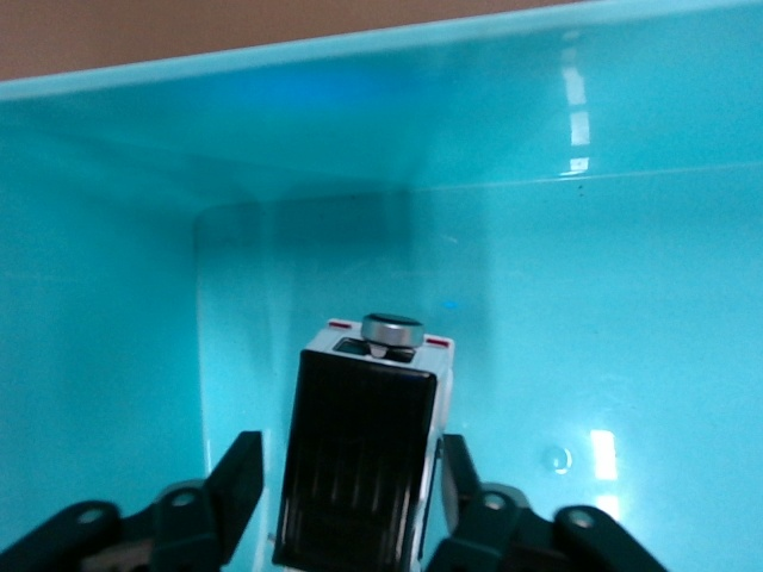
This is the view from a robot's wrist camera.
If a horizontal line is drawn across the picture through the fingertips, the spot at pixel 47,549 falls below it.
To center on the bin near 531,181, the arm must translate right.
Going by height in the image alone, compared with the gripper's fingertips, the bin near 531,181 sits higher.
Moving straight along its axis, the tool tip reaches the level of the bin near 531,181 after 5 centimetres.
